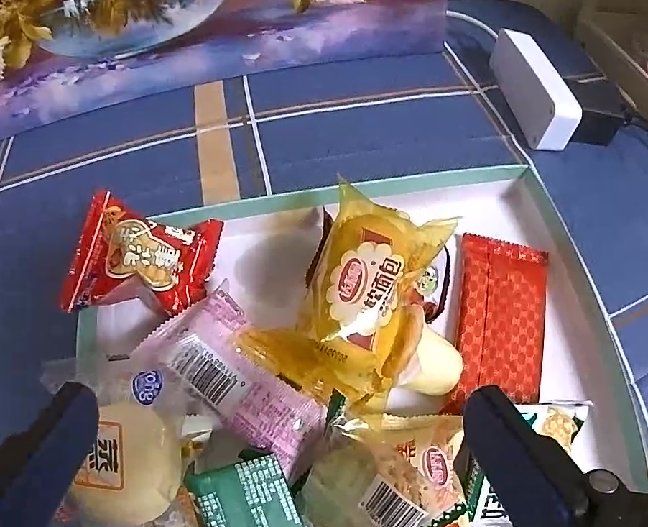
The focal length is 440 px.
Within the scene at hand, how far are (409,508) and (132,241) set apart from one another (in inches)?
7.19

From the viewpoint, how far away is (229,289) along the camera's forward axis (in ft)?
0.85

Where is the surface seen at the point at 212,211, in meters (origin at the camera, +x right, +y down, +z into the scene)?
(-0.067, -0.031, 0.257)

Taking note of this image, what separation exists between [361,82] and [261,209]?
6.74 inches

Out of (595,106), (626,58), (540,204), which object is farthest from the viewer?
(626,58)

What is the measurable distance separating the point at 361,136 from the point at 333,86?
0.07 m

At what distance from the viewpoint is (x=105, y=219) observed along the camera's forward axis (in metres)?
0.23

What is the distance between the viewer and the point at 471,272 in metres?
0.26

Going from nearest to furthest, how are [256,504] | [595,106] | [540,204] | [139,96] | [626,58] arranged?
1. [256,504]
2. [540,204]
3. [595,106]
4. [139,96]
5. [626,58]

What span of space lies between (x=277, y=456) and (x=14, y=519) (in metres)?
0.14

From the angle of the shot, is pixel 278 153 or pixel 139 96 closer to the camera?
pixel 278 153

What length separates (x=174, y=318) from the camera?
0.22m

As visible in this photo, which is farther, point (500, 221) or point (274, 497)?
point (500, 221)

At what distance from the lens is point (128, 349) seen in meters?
0.24

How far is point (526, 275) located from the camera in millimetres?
256

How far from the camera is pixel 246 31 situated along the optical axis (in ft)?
1.10

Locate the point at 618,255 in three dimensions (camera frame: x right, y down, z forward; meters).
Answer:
(0.221, -0.005, 0.276)

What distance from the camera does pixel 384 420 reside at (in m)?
0.20

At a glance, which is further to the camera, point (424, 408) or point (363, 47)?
point (363, 47)

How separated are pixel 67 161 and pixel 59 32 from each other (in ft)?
0.38

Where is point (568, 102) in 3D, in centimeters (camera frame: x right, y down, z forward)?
(19.2, -12.1, 28.7)

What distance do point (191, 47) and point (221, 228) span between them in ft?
0.61

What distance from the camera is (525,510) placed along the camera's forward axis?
74 mm
